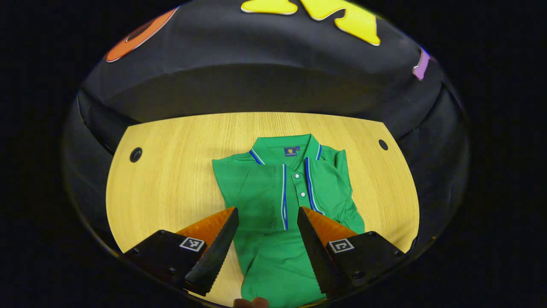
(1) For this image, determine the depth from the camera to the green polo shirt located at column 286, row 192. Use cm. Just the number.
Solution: 26.6
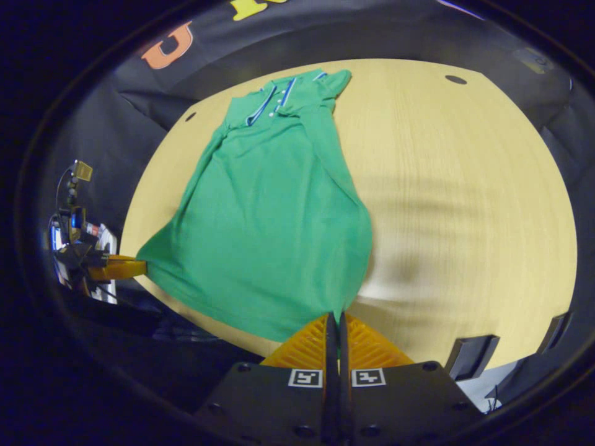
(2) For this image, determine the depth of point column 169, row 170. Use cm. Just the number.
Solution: 44.6
